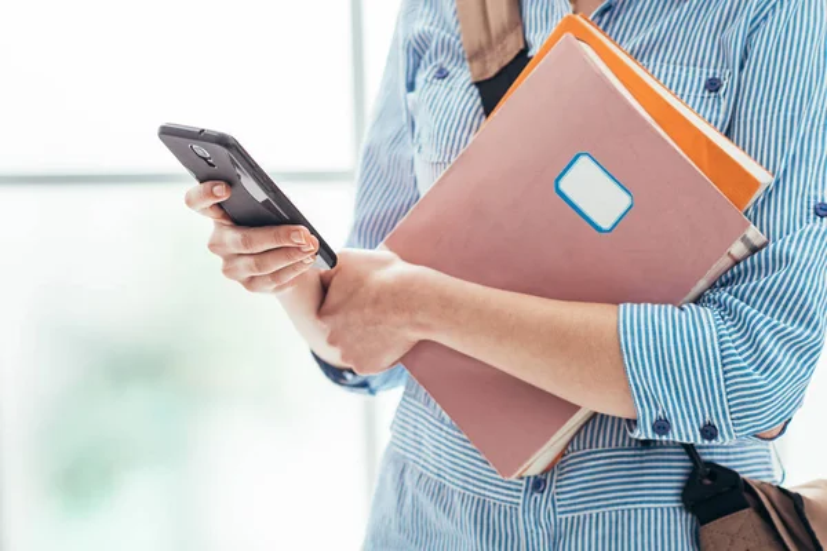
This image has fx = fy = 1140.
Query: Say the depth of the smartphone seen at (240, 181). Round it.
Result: 0.76 m.
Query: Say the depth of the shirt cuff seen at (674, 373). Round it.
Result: 0.75 m.
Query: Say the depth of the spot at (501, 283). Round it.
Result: 0.82 m.
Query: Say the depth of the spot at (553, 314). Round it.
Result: 0.77 m.
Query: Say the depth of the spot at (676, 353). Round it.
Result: 0.75 m.
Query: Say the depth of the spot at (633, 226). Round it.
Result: 0.76 m.
